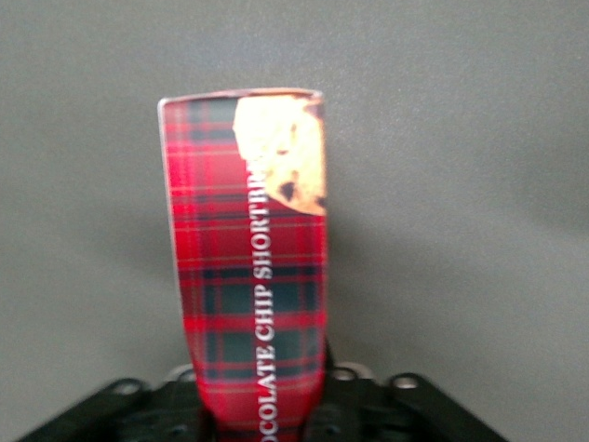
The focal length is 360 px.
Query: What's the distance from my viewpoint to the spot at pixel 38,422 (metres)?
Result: It's about 0.199 m away.
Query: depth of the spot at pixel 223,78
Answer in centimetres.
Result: 16.9 cm from the camera.
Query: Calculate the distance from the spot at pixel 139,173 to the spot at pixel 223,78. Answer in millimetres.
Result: I get 62 mm.
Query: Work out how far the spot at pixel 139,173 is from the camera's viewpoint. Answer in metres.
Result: I'd estimate 0.177 m.
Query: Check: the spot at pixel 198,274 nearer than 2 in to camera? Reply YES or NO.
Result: NO
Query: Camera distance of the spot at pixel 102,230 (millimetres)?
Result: It's 182 mm away.
